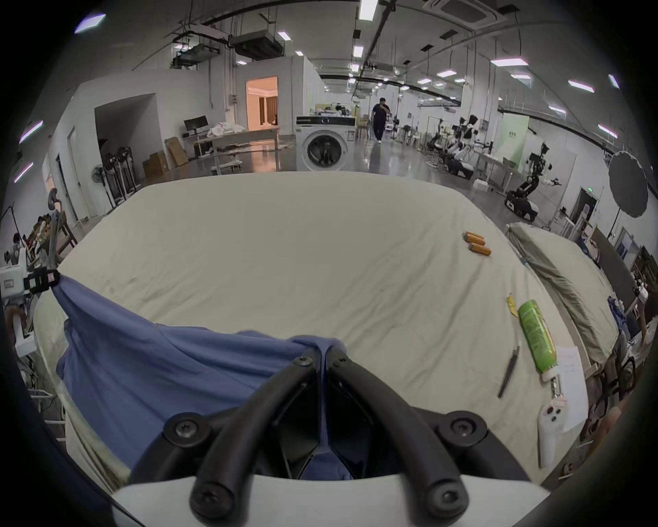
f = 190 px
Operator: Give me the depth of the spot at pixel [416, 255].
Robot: 422 millimeters
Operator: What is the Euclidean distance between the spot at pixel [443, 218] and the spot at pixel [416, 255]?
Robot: 274 millimeters
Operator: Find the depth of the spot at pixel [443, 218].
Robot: 574 millimeters
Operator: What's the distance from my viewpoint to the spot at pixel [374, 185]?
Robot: 755 millimeters
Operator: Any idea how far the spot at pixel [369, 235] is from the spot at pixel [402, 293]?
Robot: 187 millimeters
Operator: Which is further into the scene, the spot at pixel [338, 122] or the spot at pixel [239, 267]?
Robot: the spot at pixel [338, 122]
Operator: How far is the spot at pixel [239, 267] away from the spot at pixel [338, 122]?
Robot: 1841 millimeters
